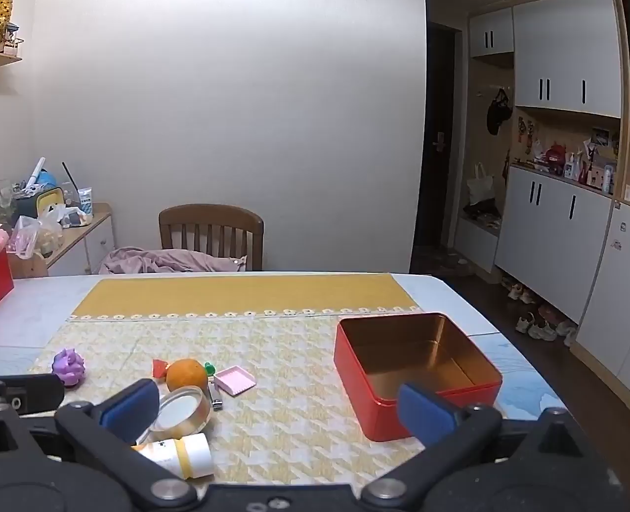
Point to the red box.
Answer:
(417, 375)

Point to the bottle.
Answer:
(185, 454)

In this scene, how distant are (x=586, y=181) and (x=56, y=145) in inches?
117.36

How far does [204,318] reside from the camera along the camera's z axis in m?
0.619

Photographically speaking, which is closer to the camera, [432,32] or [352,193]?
[352,193]

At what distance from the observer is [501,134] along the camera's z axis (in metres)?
2.853

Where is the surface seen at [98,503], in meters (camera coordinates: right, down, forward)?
(-0.034, 0.038, 0.040)

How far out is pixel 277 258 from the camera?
1.527 m

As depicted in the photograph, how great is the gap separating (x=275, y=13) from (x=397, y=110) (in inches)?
24.42

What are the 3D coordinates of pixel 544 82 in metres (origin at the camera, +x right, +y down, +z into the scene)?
(1.569, -1.216, 1.940)

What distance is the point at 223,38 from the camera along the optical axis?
1191 mm

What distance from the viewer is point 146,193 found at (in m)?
1.325

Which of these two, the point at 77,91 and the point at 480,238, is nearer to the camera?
the point at 77,91

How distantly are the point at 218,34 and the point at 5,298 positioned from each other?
1.144 m

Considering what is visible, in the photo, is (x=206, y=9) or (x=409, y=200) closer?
(x=206, y=9)

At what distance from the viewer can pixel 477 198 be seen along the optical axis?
3.093 meters

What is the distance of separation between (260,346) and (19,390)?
1.472 feet

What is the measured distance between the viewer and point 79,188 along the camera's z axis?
4.080 feet

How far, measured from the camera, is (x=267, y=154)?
1.380 meters
